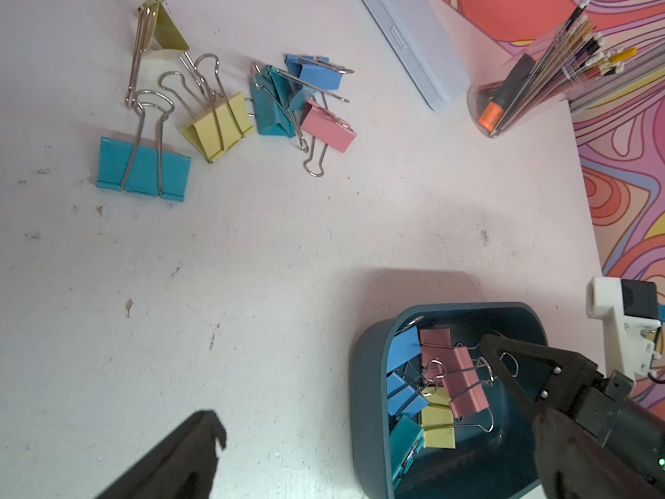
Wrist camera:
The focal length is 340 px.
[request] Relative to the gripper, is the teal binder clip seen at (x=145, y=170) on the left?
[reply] Yes
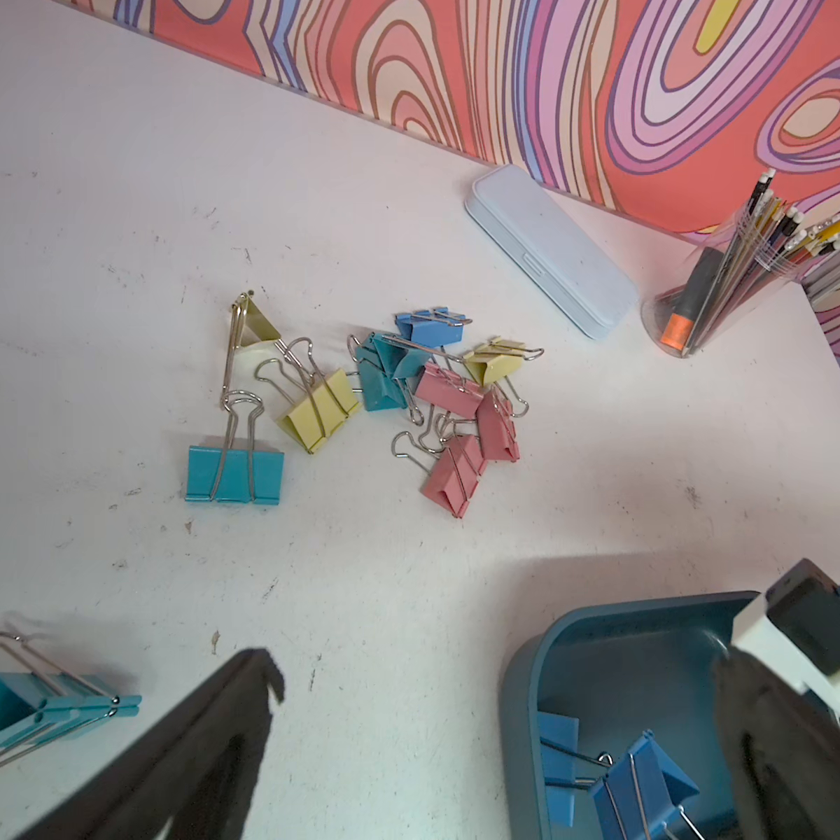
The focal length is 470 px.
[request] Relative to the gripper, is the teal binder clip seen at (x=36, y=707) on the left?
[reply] Yes
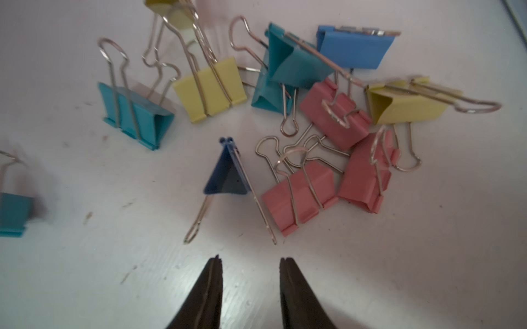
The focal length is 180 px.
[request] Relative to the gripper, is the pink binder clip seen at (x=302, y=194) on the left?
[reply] No
